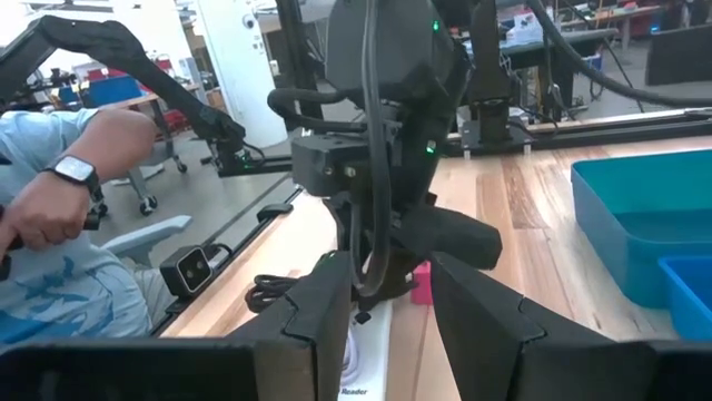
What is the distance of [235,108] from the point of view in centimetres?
429.5

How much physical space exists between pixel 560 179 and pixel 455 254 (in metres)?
0.417

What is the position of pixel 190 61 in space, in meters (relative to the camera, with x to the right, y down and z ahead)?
(-2.055, -1.749, 4.410)

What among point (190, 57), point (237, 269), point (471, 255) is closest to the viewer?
point (471, 255)

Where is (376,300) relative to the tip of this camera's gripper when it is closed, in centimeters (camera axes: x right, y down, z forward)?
(0.4, 5.7, 17.4)

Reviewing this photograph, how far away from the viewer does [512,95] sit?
65.1 cm

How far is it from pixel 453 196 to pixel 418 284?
255mm

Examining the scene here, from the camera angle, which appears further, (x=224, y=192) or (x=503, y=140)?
(x=224, y=192)

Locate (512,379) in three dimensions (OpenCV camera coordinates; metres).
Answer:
(0.027, 0.030, 0.062)

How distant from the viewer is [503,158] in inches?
26.29

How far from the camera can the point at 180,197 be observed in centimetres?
350.9

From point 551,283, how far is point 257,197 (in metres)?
2.989

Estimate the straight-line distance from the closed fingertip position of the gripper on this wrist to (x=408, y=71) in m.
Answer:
0.118

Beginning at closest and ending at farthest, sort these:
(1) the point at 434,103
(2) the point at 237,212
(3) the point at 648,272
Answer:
(1) the point at 434,103 → (3) the point at 648,272 → (2) the point at 237,212

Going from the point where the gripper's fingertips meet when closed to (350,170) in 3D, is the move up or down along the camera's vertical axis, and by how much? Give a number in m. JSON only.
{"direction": "up", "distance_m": 0.039}

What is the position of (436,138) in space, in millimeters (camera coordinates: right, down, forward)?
(57, -47, 260)

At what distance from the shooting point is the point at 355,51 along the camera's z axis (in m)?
0.193

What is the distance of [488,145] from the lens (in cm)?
68.8

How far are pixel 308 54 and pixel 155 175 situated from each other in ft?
14.613

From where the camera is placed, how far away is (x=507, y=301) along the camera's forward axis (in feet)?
0.238

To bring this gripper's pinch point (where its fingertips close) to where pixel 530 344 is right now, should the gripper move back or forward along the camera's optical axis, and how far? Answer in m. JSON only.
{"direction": "back", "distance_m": 0.052}

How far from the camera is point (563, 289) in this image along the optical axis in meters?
0.337

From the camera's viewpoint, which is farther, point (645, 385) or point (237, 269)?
point (237, 269)

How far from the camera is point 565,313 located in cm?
31.0

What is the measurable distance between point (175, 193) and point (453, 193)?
371.8 cm

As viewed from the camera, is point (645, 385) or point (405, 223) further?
point (405, 223)

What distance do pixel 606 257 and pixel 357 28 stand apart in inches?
12.56
